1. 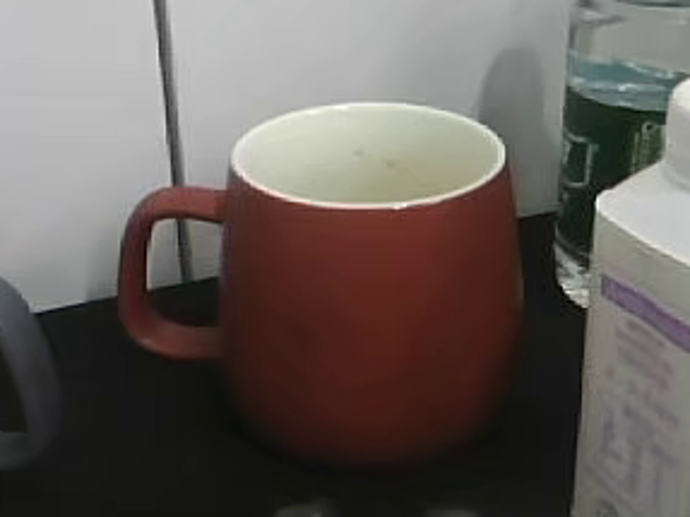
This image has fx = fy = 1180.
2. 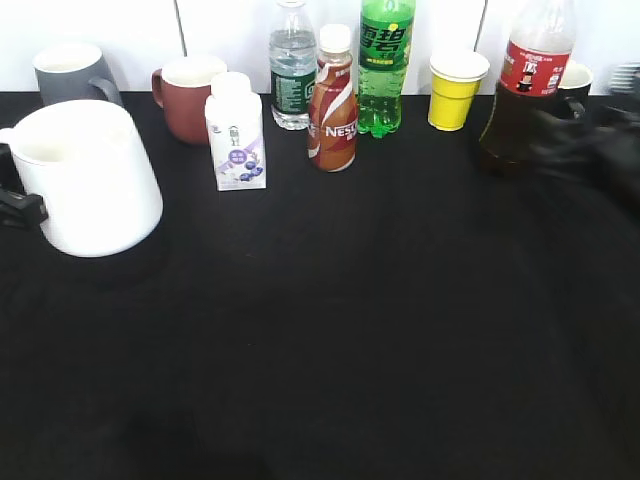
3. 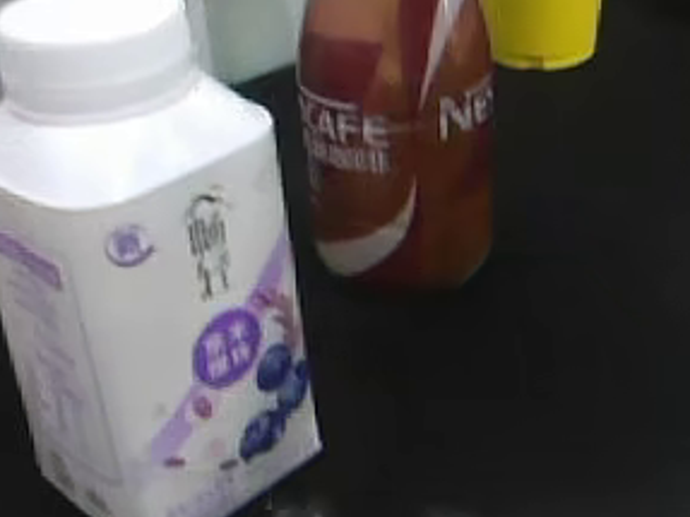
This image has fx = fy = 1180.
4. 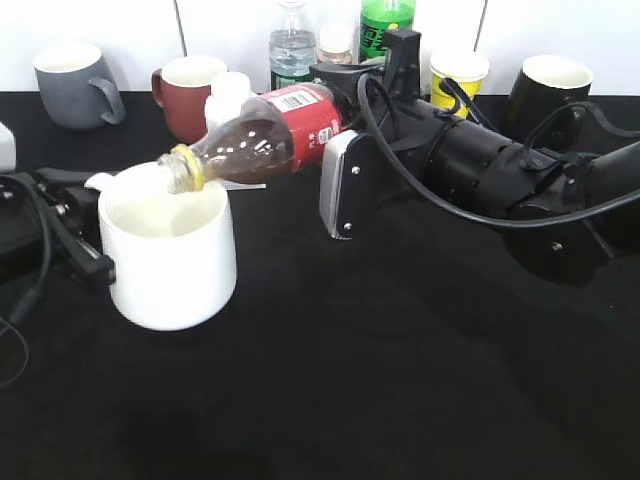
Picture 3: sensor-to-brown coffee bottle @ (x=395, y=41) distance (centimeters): 31.9
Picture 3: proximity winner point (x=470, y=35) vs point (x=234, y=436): point (x=234, y=436)
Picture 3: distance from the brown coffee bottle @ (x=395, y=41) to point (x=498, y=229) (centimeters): 8.6
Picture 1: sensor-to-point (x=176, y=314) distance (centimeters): 40.9
